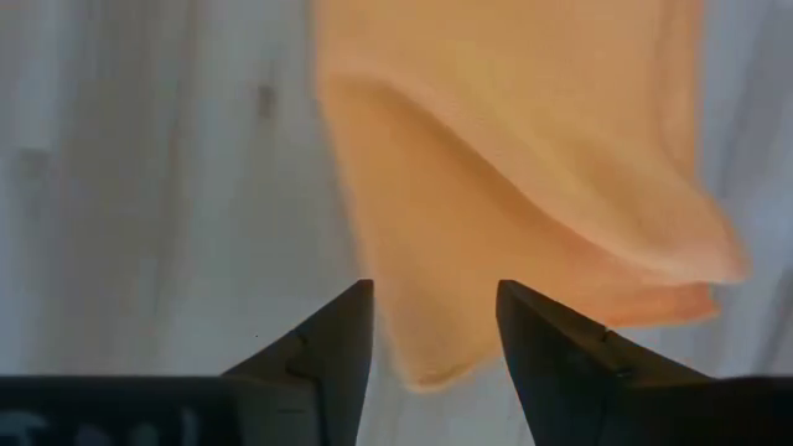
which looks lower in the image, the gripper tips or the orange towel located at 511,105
The gripper tips

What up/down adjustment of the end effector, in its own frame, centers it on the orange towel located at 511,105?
45 millimeters up

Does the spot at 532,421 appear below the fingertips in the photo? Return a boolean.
True

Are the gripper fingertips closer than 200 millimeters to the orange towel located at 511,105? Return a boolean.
True

